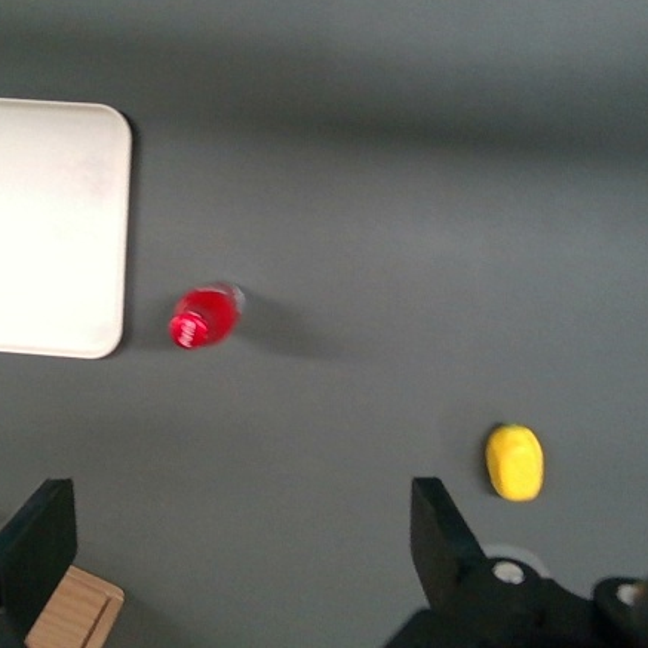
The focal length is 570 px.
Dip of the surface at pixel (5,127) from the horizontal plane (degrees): 1
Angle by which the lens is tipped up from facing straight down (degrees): 9
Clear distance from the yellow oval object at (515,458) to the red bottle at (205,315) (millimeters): 291
